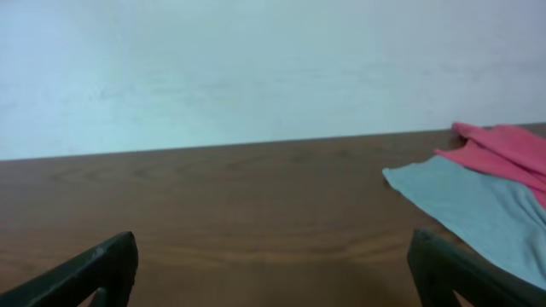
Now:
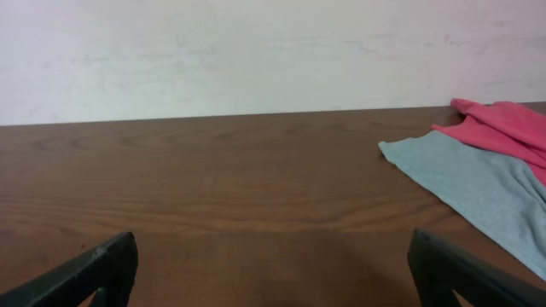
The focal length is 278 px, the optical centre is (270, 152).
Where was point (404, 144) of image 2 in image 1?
[408, 170]
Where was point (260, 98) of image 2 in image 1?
[266, 126]
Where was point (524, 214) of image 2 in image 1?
[528, 241]
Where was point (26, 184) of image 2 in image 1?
[45, 218]
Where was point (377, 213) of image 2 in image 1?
[383, 242]
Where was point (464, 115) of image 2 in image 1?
[465, 139]
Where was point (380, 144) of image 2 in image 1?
[384, 171]
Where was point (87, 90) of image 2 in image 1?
[101, 123]
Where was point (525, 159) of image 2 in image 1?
[526, 184]
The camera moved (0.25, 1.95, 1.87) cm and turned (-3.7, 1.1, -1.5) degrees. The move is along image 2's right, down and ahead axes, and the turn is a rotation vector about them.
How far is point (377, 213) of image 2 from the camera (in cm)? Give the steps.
Match in image 1: (383, 242)
Lens distortion: small
Without the rotation = (383, 242) rotated by (3.7, -1.1, 1.5) degrees = (373, 225)
Shift in y = 225 - 213 = 12 px
Pixels from centre = 225 - 152 = 73 px
Depth = (focal length * move down - pixels from centre * move ahead) / shift = (278 * 1.95 - 73 * 1.87) / 12 = (542.1 - 136.51) / 12 = 405.59 / 12 = 33.8 cm
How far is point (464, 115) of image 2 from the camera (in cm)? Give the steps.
Match in image 1: (465, 139)
Lens distortion: small
Without the rotation = (465, 139) rotated by (3.7, -1.1, 1.5) degrees = (458, 126)
Shift in y = 126 - 115 = 11 px
Pixels from centre = 126 - 152 = -26 px
Depth = (focal length * move down - pixels from centre * move ahead) / shift = (278 * 1.95 - (-26) * 1.87) / 11 = (542.1 - (-48.62)) / 11 = 590.72 / 11 = 53.7 cm
